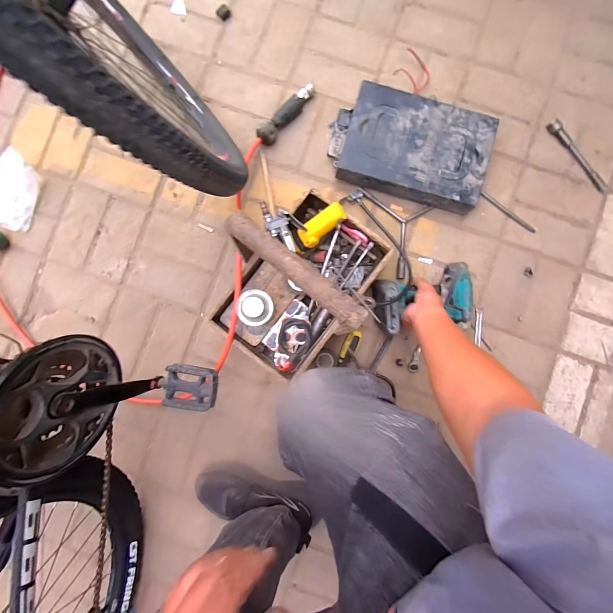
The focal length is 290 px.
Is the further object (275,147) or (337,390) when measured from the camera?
(275,147)

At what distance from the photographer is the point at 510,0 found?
0.691m

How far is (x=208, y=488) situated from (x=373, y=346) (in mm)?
467

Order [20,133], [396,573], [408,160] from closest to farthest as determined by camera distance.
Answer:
1. [396,573]
2. [408,160]
3. [20,133]

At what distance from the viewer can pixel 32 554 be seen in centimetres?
36.9

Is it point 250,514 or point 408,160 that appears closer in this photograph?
point 250,514

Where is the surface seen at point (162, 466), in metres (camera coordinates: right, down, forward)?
(-0.334, 0.372, 0.672)

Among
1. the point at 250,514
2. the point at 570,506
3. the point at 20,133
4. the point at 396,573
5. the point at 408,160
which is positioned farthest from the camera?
the point at 20,133

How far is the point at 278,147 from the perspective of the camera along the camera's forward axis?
68.4cm

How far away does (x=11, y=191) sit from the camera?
67.0 cm

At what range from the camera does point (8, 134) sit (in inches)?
28.09

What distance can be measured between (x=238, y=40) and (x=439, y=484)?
3.205 ft

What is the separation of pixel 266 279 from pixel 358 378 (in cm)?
30.4

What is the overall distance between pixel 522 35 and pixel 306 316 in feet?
2.771

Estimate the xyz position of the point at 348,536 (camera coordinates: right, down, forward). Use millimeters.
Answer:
(50, 273, 343)

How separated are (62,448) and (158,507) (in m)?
0.376

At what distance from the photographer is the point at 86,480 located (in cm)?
46.9

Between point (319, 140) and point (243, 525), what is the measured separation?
0.797m

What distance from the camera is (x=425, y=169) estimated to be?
0.624 meters

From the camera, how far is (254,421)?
68.4 centimetres

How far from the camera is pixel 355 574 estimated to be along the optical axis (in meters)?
0.319

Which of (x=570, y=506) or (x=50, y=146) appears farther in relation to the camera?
(x=50, y=146)

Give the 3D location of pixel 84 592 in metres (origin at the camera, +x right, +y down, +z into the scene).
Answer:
(-0.402, 0.519, 0.525)
